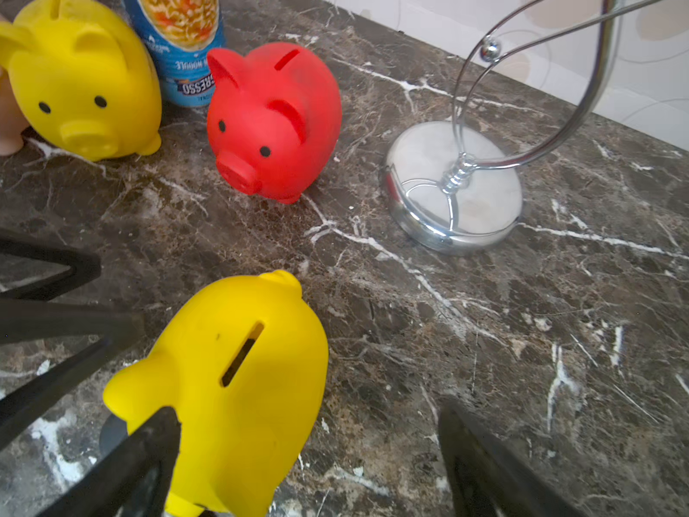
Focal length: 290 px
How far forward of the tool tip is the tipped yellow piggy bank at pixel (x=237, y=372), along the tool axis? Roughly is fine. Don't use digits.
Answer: four centimetres
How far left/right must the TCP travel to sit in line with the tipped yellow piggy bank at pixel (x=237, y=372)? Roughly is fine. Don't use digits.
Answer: left: three centimetres
